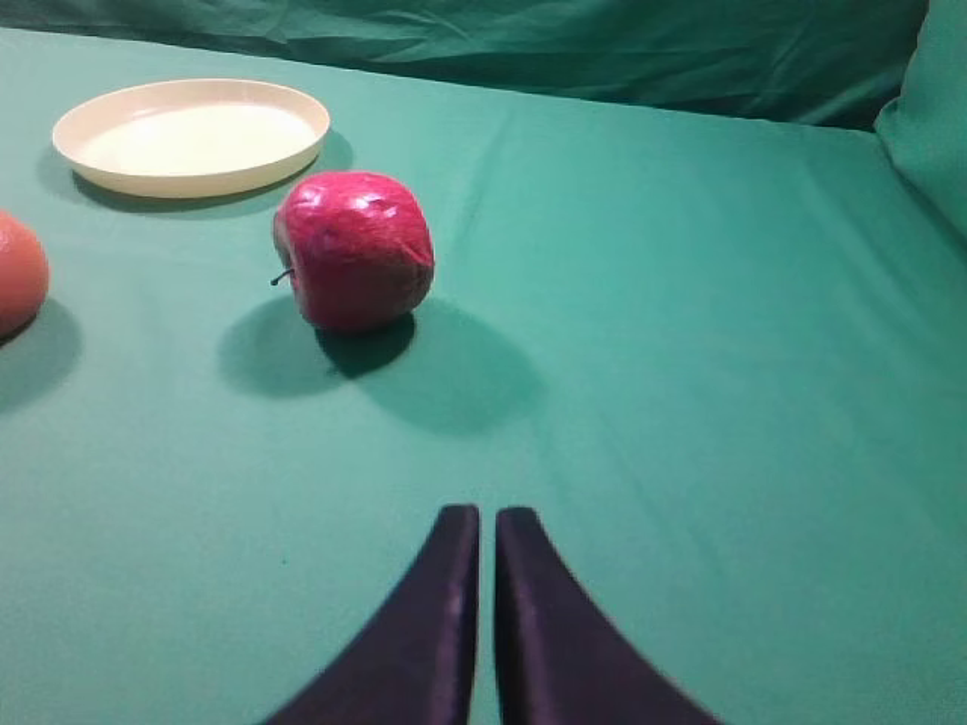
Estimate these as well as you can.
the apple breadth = 0.072 meters
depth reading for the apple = 0.337 meters
